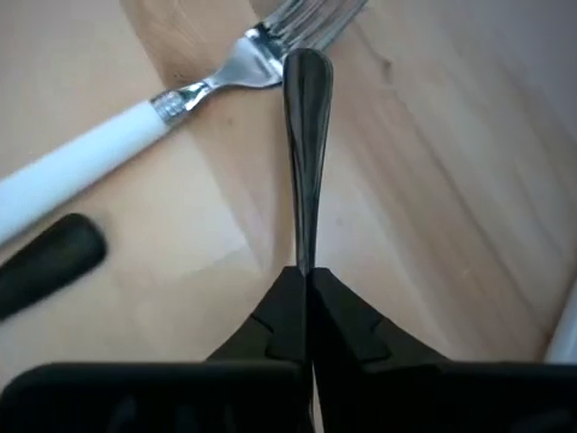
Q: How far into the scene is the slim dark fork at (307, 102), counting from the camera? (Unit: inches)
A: approx. 5.1 inches
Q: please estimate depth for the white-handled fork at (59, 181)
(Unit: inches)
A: approx. 4.6 inches
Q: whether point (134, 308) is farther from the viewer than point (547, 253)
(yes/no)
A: no
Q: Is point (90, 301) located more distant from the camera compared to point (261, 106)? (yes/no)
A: no
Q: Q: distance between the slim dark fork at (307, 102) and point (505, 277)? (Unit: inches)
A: approx. 3.6 inches
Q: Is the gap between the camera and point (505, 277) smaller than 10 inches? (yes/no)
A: yes
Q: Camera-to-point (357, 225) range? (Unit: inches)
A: approx. 5.3 inches
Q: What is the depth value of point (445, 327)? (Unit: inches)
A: approx. 5.2 inches
